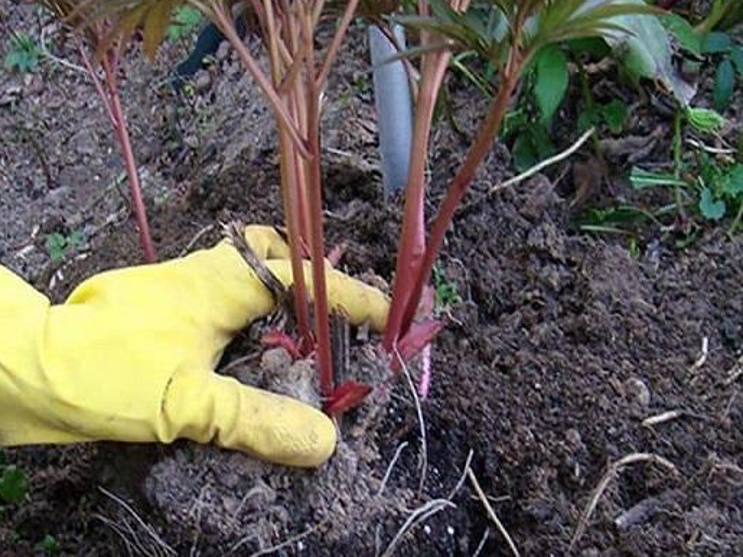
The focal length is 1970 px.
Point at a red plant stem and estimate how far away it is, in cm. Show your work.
Position in the image: (318, 225)
Edge pixels: (306, 26), (326, 398)
Span in pixels = sqrt((326 - 306)^2 + (398 - 26)^2) = 373 px
True span ≈ 17.6 cm
Depth = focal length * true span / span in pixels = 1970 * 17.6 / 373 = 93.0 cm
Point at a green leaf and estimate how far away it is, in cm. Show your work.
Position in the image: (550, 81)
Edge pixels: (547, 121), (553, 46)
Span in pixels = sqrt((553 - 547)^2 + (121 - 46)^2) = 75 px
True span ≈ 4.5 cm
Depth = focal length * true span / span in pixels = 1970 * 4.5 / 75 = 118.2 cm
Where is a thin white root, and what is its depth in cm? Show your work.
Position in the image: (420, 426)
Edge pixels: (396, 349), (420, 497)
Span in pixels = sqrt((420 - 396)^2 + (497 - 349)^2) = 150 px
True span ≈ 7.5 cm
Depth = focal length * true span / span in pixels = 1970 * 7.5 / 150 = 98.5 cm
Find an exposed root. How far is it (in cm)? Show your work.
Position in the image: (608, 481)
Edge pixels: (569, 543), (652, 453)
Span in pixels = sqrt((652 - 569)^2 + (543 - 453)^2) = 122 px
True span ≈ 6.1 cm
Depth = focal length * true span / span in pixels = 1970 * 6.1 / 122 = 98.5 cm
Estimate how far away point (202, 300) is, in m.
0.973
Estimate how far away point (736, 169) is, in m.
1.172
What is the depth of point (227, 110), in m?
1.410
